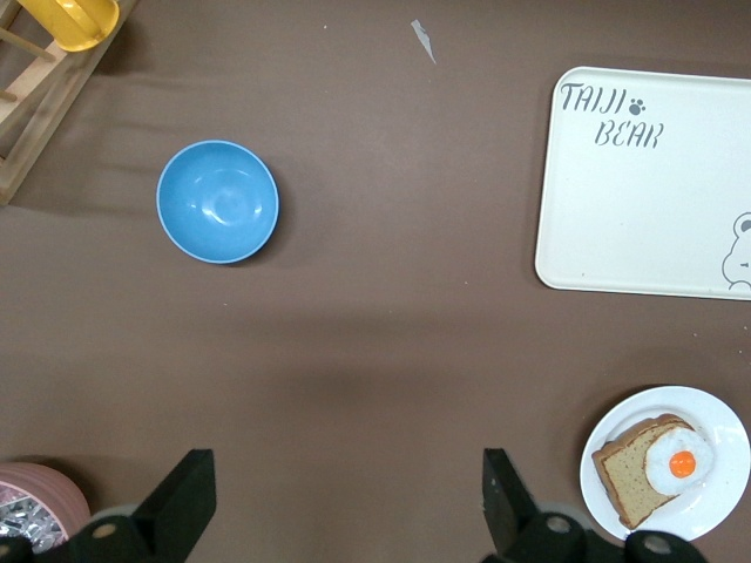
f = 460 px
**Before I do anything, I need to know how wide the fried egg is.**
0.088 meters wide.

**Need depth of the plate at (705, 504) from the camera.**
I'd estimate 0.603 meters.

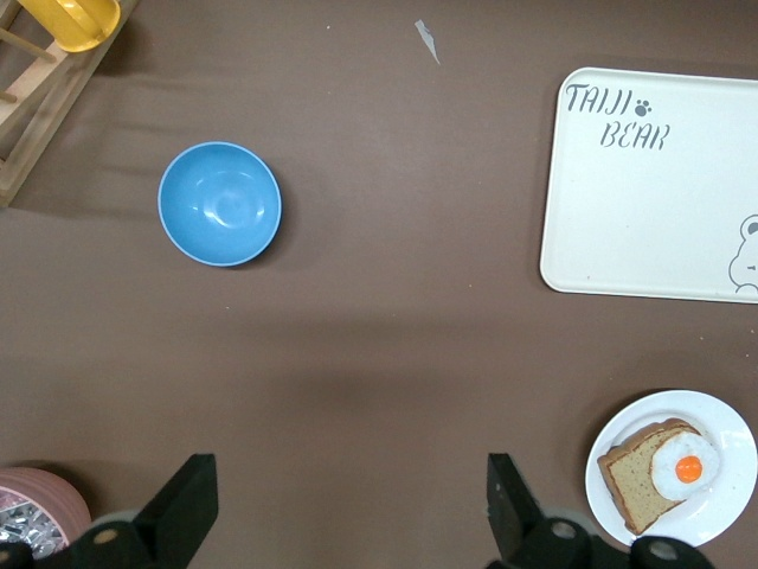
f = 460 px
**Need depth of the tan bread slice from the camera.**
I'd estimate 0.575 meters.

